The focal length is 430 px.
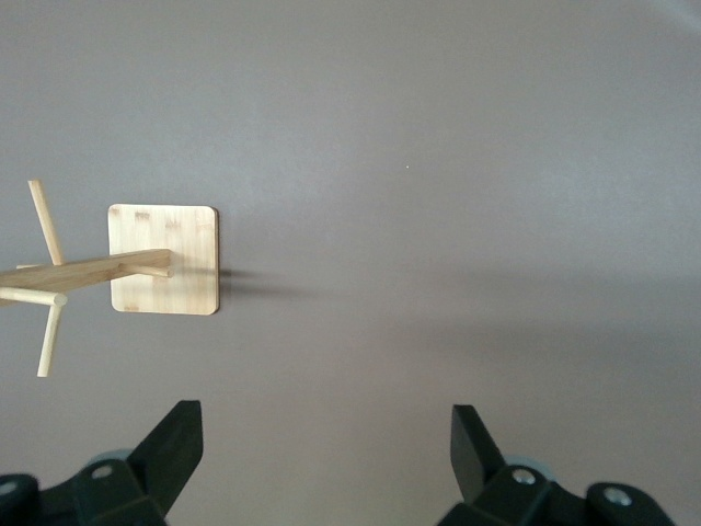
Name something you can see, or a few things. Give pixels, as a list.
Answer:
- rack [165,260]

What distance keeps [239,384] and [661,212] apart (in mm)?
662

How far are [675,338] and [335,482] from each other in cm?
55.2

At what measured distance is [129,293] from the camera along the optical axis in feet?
2.058

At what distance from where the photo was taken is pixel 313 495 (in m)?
0.665

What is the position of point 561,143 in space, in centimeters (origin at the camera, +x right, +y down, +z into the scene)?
(28.9, -17.4, 58.7)

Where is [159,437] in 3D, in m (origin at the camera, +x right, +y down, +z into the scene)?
(-0.057, 0.050, 0.123)

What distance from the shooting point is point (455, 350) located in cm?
62.8

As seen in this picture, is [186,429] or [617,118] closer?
[186,429]

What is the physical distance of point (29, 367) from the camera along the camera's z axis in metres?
0.658

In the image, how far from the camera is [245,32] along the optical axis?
23.03 inches

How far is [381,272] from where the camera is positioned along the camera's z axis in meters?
0.618

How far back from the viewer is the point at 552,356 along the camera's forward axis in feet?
2.046

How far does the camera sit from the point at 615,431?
0.633 meters

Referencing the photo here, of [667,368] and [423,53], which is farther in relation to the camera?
[667,368]

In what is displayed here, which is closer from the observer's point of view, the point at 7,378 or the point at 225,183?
the point at 225,183

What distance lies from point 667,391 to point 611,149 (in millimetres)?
366

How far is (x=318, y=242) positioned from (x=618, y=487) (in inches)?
21.09
